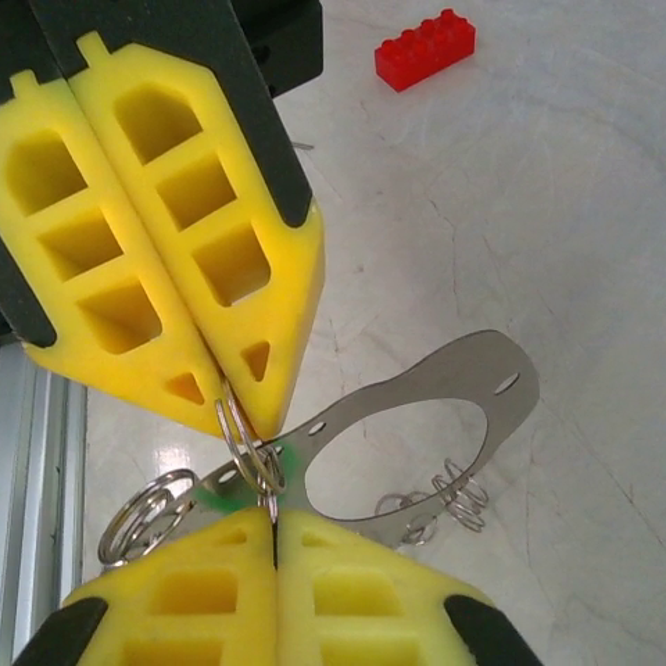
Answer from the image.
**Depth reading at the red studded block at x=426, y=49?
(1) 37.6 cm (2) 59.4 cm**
(1) 37.6 cm

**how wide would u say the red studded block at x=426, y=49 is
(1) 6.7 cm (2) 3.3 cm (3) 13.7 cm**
(2) 3.3 cm

